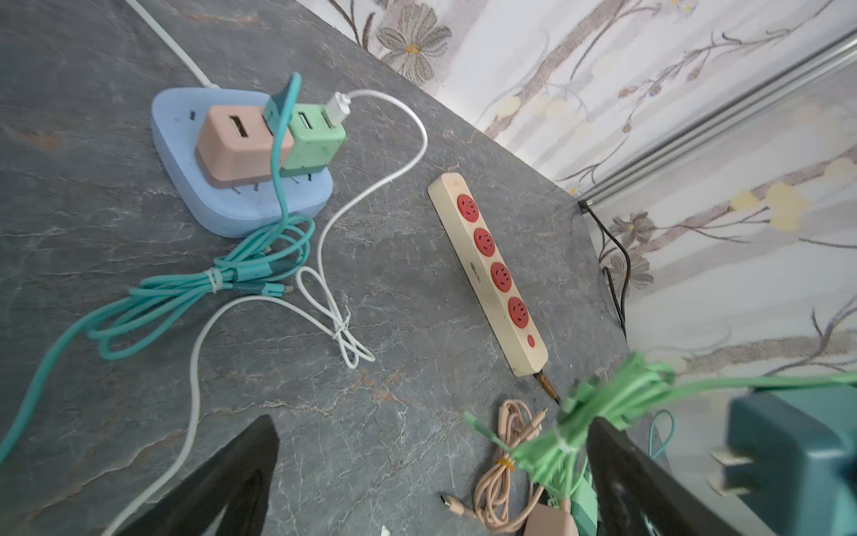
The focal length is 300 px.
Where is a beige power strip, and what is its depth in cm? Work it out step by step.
Position in the image: (498, 295)
Edges: (441, 175), (535, 372)
Size in pixels = √((535 - 441)² + (372 - 175)²) = 218 px
Actual size ≈ 24.0 cm
Distance from the camera = focal length · actual size / size in pixels = 300 · 24.0 / 218 = 33.0 cm
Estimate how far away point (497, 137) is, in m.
0.610
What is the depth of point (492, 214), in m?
0.466
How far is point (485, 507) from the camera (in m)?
0.261
